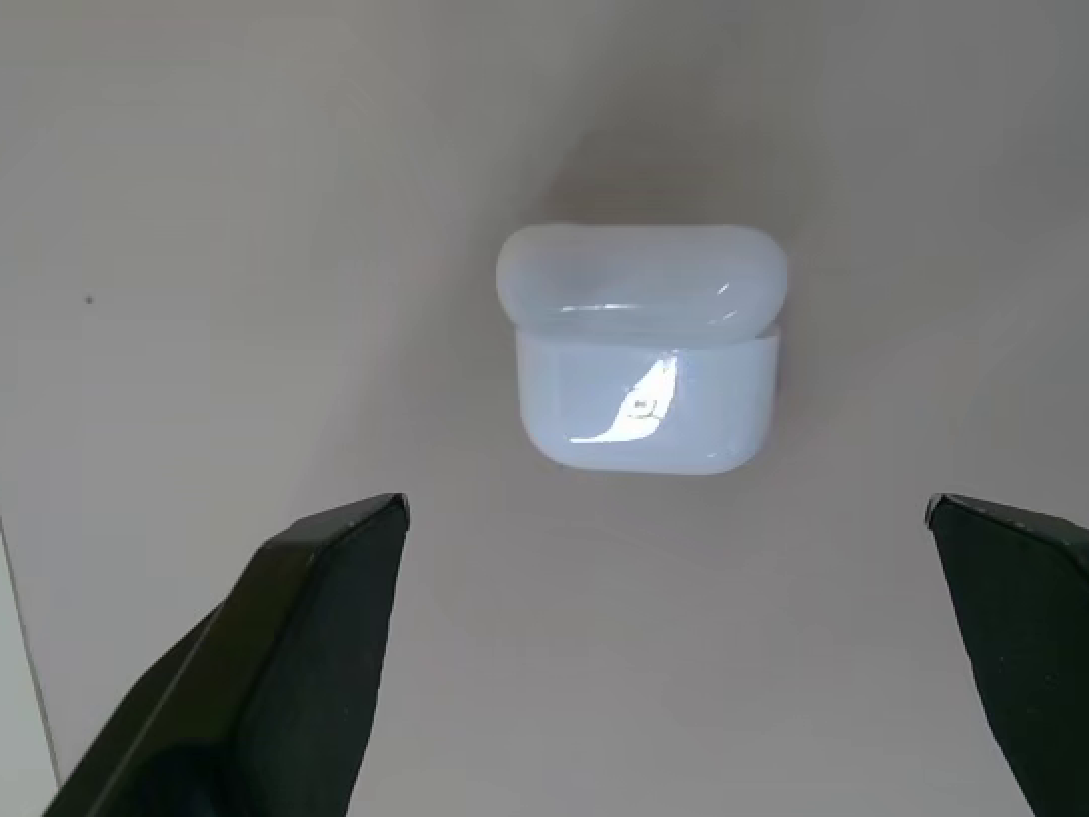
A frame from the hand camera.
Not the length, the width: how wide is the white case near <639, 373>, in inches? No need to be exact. About 2 in
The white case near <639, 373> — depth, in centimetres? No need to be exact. About 13 cm
